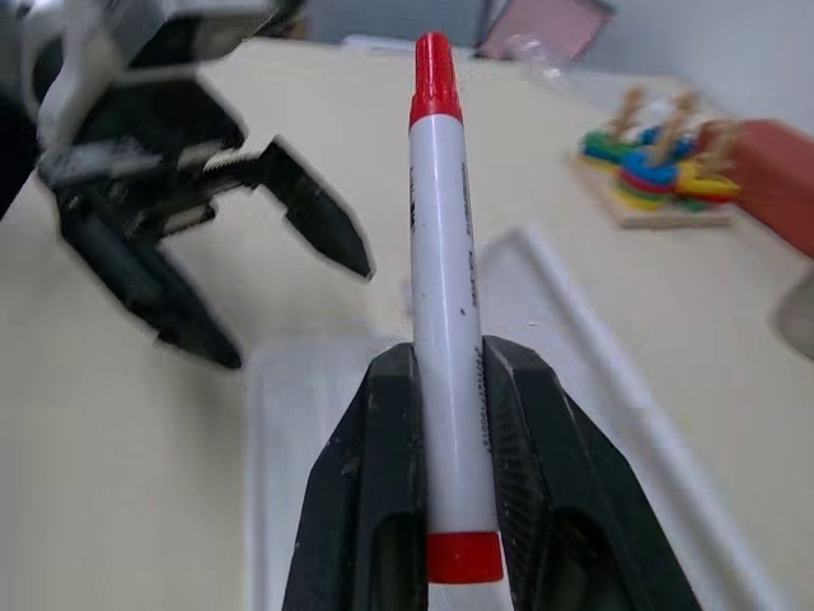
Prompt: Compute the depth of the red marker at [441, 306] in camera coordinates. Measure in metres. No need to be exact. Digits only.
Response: 0.10

